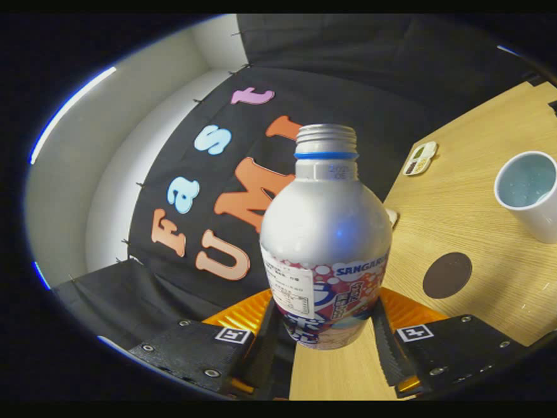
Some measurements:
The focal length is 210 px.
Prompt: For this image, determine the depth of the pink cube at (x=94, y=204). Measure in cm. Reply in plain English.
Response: I'd need a view that shows the pink cube, and this one doesn't.

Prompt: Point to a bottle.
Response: (x=324, y=233)

